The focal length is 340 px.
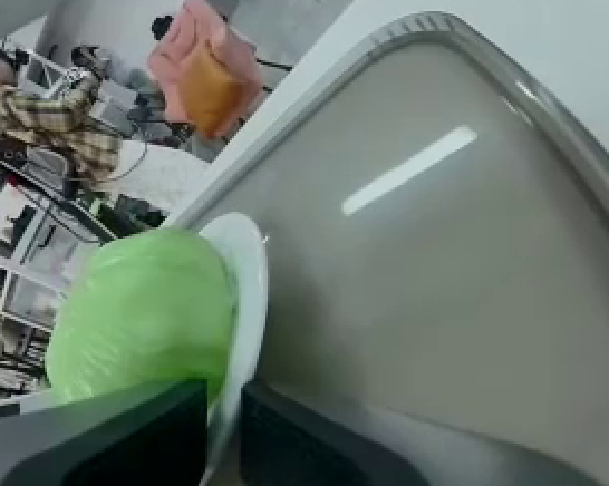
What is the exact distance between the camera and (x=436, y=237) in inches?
4.28

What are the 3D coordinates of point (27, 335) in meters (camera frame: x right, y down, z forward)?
(-3.284, 1.227, 3.187)

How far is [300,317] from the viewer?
0.14 m

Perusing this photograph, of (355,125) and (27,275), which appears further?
(27,275)

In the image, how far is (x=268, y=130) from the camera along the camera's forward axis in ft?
0.72

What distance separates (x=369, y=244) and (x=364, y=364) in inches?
1.70

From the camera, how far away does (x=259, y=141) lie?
22.5 cm

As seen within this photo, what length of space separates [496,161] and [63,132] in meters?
1.47

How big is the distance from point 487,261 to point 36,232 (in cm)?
206.4

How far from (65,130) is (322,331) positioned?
1.42 m

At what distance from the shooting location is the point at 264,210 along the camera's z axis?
7.68 inches

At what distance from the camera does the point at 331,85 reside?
0.19 m

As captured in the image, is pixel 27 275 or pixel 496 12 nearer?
pixel 496 12

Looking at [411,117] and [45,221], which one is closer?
[411,117]

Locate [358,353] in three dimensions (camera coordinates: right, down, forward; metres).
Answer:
(0.018, 0.037, 0.113)

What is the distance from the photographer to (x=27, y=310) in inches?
65.74

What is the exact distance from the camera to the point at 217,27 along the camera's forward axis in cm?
165.2
